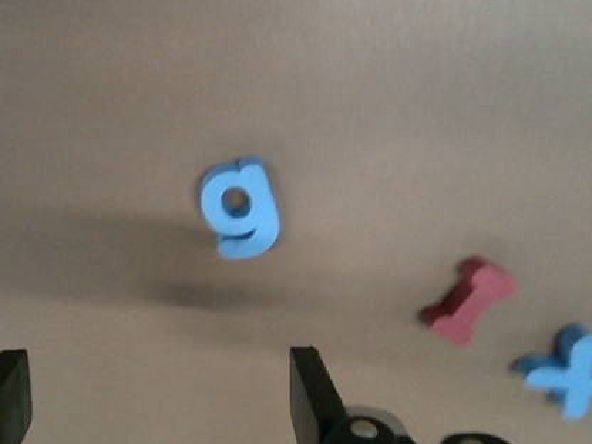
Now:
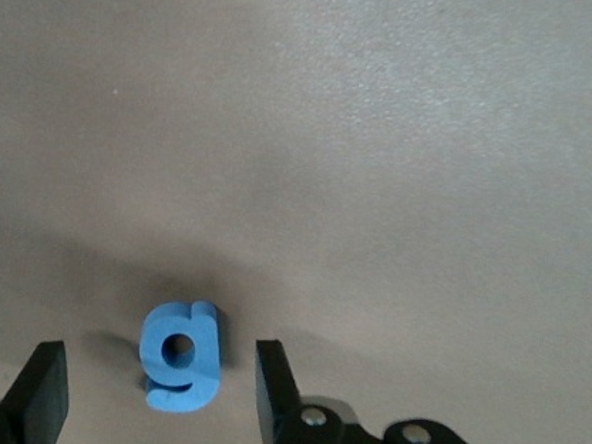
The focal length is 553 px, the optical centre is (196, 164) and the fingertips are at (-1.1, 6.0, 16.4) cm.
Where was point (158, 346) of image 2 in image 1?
[217, 201]
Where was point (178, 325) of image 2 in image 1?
[231, 179]
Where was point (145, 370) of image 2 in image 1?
[212, 226]
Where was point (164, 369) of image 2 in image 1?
[227, 221]
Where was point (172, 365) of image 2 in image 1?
[234, 215]
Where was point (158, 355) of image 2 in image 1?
[219, 209]
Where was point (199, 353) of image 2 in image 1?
[255, 200]
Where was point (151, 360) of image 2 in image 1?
[214, 215]
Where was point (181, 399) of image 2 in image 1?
[248, 245]
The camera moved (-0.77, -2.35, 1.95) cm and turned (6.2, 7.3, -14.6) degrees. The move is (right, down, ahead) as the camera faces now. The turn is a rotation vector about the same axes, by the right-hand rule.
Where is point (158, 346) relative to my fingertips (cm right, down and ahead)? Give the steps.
In image 1: (217, 201)
Lens distortion: small
Without the rotation = (217, 201) rotated by (-6.2, -7.3, 14.6) degrees = (129, 257)
Shift in y = 257 - 346 = -89 px
Pixels from centre = 257 - 164 = 93 px
Depth = (focal length * move down - pixels from centre * move ahead) / shift = (553 * (-2.35) - 93 * 1.95) / (-89) = (-1299.55 - 181.35) / (-89) = -1480.9 / (-89) = 16.6 cm
Right of the camera = (x - centre x) * depth / focal length = (158 - 196) * 16.6 / 553 = -1.1 cm
Down from the camera = (y - centre y) * depth / focal length = (346 - 164) * 16.6 / 553 = 5.5 cm
From the fingertips = (right, down, depth) - fingertips = (-1.1, 5.5, 16.6) - (-1.1, 6.0, 16.4) = (0.0, -0.5, 0.2) cm
Between the fingers? yes
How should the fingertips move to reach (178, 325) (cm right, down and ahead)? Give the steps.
In image 1: (231, 179)
Lens distortion: small
Without the rotation = (231, 179) rotated by (-6.2, -7.3, 14.6) degrees = (149, 238)
Shift in y = 238 - 325 = -87 px
Pixels from centre = 238 - 164 = 74 px
Depth = (focal length * move down - pixels from centre * move ahead) / shift = (553 * (-2.35) - 74 * 1.95) / (-87) = (-1299.55 - 144.3) / (-87) = -1443.85 / (-87) = 16.6 cm
Right of the camera = (x - centre x) * depth / focal length = (178 - 196) * 16.6 / 553 = -0.5 cm
Down from the camera = (y - centre y) * depth / focal length = (325 - 164) * 16.6 / 553 = 4.8 cm
From the fingertips = (right, down, depth) - fingertips = (-0.5, 4.8, 16.6) - (-1.1, 6.0, 16.4) = (0.6, -1.2, 0.2) cm
Between the fingers? maybe
